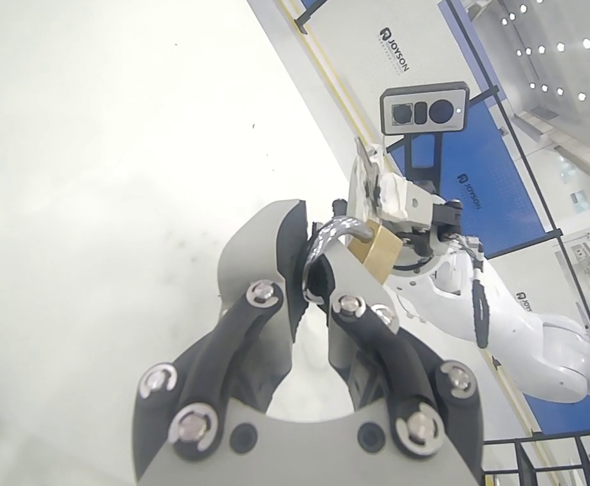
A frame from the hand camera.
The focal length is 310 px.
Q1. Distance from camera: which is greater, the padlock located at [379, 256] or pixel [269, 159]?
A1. Pixel [269, 159].

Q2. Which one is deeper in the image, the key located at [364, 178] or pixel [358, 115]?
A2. Pixel [358, 115].

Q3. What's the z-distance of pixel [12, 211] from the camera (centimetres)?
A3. 19.4 centimetres.

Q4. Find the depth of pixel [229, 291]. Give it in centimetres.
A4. 10.1 centimetres.

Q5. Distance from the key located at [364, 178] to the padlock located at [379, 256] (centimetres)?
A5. 4.0 centimetres.

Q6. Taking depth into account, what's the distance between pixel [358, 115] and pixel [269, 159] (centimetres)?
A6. 256.4 centimetres.

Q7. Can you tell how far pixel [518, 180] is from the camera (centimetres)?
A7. 242.5 centimetres.

